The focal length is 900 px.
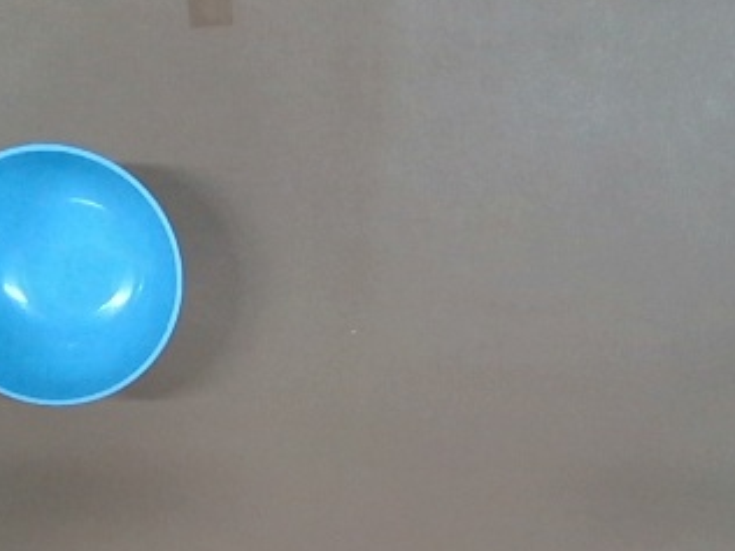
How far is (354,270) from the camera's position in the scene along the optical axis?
52.7cm

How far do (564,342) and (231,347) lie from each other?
0.646ft

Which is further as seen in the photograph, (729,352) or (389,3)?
(729,352)

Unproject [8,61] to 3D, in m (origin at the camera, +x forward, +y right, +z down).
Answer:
(0.496, -0.199, -0.118)

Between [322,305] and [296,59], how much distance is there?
0.139 meters

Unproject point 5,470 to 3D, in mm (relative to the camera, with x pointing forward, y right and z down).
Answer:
(517, -217, 117)

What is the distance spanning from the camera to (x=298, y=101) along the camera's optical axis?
0.515 meters

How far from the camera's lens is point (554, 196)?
0.535 meters

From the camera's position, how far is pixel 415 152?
52.4 cm

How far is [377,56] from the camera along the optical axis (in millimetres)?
517

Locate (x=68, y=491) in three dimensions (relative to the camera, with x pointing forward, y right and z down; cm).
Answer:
(52.2, -18.0, 13.0)

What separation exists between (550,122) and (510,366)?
5.59 inches

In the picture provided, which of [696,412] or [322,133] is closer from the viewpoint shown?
[322,133]

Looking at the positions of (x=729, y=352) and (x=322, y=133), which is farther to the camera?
(x=729, y=352)

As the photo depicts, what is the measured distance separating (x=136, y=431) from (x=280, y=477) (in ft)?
0.298

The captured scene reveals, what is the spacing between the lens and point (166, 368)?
1.711 ft

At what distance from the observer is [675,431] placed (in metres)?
0.557

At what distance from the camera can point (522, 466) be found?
54.9cm

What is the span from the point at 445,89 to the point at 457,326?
135 millimetres

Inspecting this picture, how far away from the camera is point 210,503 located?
1.743 ft

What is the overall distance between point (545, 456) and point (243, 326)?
0.654ft
